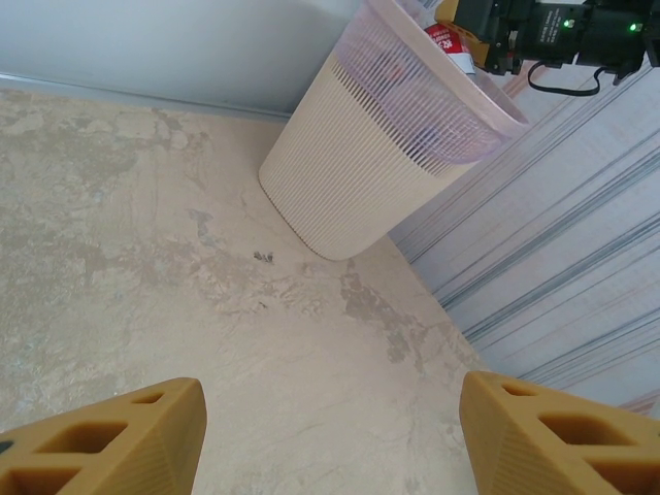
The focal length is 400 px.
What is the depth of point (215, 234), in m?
0.484
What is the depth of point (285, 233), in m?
0.570
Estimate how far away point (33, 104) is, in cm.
43.4
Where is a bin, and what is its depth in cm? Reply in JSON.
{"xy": [390, 123], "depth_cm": 43.1}
